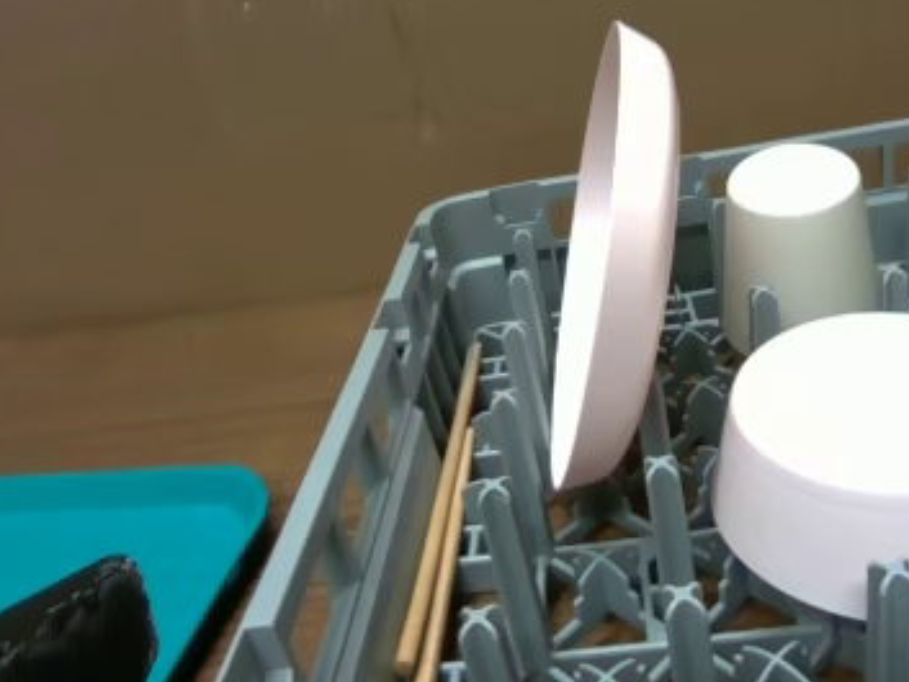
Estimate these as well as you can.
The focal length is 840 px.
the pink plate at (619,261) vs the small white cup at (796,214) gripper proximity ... The pink plate
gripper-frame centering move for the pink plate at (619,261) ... 0.021 m right, then 0.024 m down
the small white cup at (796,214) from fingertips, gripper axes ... 0.103 m right, then 0.042 m down, then 0.261 m forward
